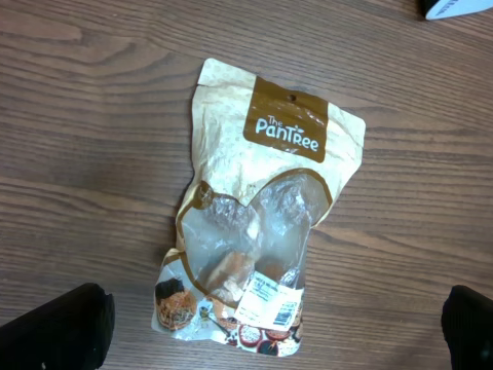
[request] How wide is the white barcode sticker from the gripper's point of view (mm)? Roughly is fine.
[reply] 46 millimeters
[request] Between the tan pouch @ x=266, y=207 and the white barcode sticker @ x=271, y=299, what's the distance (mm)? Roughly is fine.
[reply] 75 millimeters
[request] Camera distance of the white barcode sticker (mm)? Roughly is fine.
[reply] 266 millimeters
